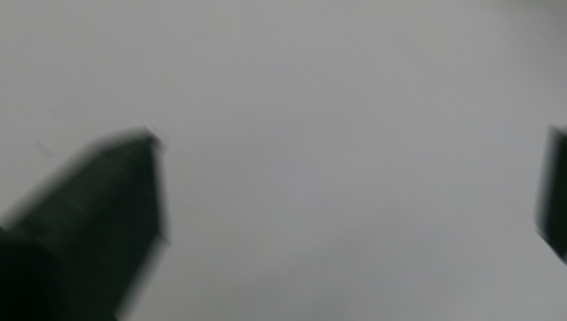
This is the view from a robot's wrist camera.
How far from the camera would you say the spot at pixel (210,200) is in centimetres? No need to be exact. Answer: 19
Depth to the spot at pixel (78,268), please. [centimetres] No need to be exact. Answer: 7
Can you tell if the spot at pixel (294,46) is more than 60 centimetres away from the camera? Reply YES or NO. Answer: NO
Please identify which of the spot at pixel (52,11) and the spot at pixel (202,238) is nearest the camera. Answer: spot at pixel (202,238)
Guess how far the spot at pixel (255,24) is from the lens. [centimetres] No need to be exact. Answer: 27
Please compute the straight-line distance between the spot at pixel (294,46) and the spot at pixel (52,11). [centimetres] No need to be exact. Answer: 14
